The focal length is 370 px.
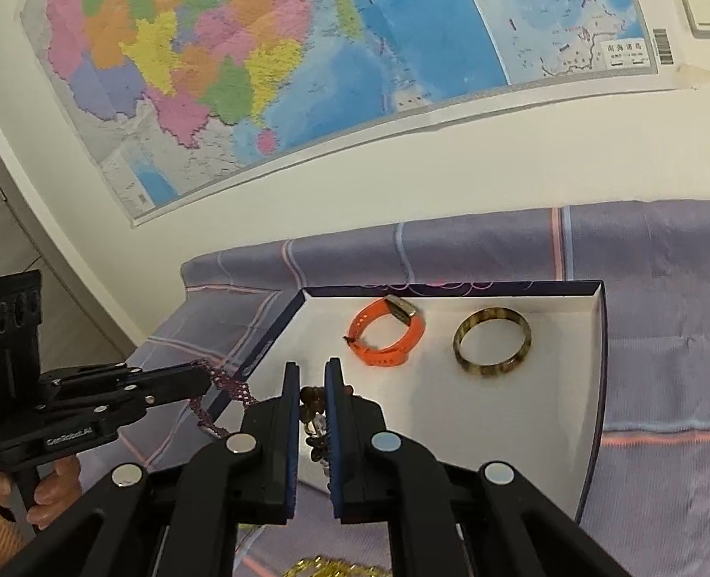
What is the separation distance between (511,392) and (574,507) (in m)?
0.10

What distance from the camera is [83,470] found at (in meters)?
0.33

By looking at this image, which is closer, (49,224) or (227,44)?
(227,44)

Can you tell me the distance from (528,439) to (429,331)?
0.13m

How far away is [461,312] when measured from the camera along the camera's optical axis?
300 millimetres

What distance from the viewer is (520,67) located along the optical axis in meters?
0.23

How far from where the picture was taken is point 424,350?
0.29 metres

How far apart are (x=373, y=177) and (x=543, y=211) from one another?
177 millimetres

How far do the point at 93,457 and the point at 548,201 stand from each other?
592 millimetres

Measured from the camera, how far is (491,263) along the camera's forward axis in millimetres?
336

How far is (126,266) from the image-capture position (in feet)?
3.09

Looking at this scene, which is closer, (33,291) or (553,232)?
(33,291)

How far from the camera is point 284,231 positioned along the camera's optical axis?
496 mm

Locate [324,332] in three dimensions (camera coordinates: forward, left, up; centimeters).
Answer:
(36.7, 3.0, -4.4)

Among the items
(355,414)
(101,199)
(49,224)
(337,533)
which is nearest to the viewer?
(355,414)

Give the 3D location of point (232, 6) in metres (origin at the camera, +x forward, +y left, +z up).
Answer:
(0.280, 0.115, 0.292)

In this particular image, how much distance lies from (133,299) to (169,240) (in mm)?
609

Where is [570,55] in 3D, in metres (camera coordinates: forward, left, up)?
(0.202, -0.172, 0.173)

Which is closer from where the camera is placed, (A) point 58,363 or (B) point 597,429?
(B) point 597,429

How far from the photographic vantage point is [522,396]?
0.731 feet

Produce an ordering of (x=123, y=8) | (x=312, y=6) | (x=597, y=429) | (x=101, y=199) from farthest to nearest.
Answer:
(x=101, y=199) > (x=123, y=8) > (x=312, y=6) > (x=597, y=429)

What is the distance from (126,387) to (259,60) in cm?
33.4

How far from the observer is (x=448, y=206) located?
1.161ft
